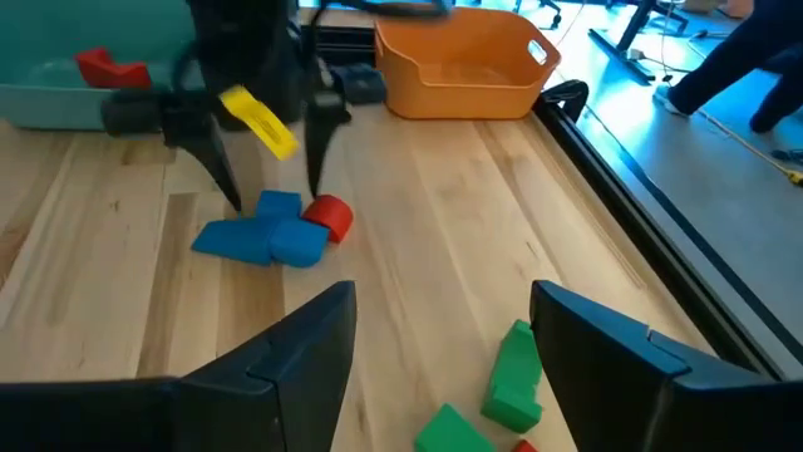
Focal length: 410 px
- the green block located at (449,435) sideways distance from gripper: 1.2 centimeters right
- the small blue block located at (299,237) sideways distance from gripper: 9.2 centimeters left
- the red block located at (328,212) sideways distance from gripper: 7.5 centimeters left
- wrist frame vert delta from the gripper axis to the green block located at (449,435): 13.1 centimeters down
